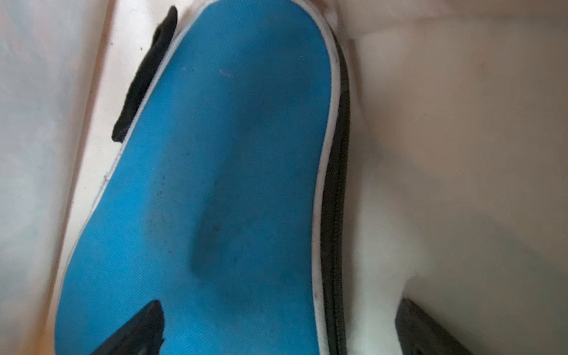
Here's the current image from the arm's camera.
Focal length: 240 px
* **the point at (314, 106) camera range:** 4.0 inches
* **distance from the point at (314, 106) to the point at (261, 213):** 1.9 inches
* **camera depth of the point at (317, 156):** 3.9 inches
* **distance the point at (345, 138) to the point at (157, 23):** 5.2 inches
* **camera range to the point at (345, 138):** 3.9 inches
* **the point at (144, 37) z-depth:** 5.9 inches
